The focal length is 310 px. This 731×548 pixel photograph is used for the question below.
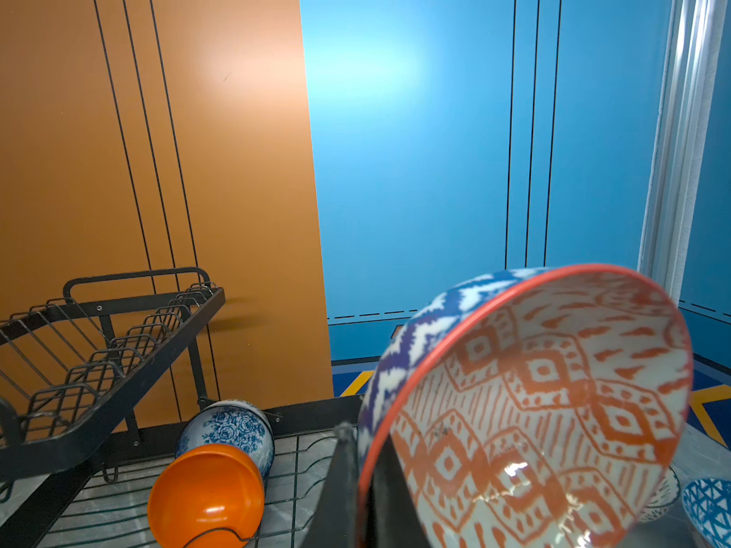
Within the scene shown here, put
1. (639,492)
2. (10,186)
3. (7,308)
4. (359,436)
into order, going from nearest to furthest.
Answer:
1. (359,436)
2. (639,492)
3. (10,186)
4. (7,308)

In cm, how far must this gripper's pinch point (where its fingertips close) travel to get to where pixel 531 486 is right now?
8.5

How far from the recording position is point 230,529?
1.086ft

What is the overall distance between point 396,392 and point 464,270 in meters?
0.500

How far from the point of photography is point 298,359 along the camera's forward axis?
55.1 cm

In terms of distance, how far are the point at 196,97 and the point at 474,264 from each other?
19.82 inches

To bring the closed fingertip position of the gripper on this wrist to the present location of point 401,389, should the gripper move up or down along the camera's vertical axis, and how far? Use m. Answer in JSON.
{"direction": "up", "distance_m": 0.025}

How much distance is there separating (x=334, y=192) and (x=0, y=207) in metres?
0.496

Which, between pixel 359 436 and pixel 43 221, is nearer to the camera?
pixel 359 436

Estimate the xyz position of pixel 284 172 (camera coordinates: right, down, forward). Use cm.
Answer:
(-12.7, -14.9, 48.1)

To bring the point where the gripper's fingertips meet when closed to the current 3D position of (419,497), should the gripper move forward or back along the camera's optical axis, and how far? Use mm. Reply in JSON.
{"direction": "forward", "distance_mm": 27}

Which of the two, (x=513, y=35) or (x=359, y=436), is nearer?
(x=359, y=436)

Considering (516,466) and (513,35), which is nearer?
(516,466)

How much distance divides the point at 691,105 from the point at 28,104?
0.986 meters

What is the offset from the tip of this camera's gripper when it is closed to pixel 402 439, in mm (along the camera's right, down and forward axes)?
(15, 11, 26)

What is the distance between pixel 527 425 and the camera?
132 mm

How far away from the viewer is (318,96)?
0.461m

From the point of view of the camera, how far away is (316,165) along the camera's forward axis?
1.582 ft

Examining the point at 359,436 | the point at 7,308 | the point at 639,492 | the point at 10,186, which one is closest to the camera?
the point at 359,436

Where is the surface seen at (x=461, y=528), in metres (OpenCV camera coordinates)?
(0.038, 0.093, 0.122)

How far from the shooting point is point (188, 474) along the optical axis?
32.5 cm

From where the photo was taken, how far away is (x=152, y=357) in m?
0.217

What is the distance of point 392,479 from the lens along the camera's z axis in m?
0.071

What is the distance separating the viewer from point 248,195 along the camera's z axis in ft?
1.586

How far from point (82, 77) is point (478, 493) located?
63.9cm

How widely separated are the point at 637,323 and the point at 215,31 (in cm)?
56.0

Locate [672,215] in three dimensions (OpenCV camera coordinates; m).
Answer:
(0.514, -0.092, 0.514)
